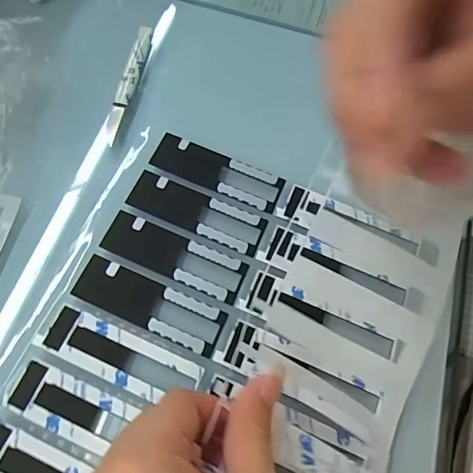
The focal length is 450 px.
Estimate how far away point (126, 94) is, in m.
0.31
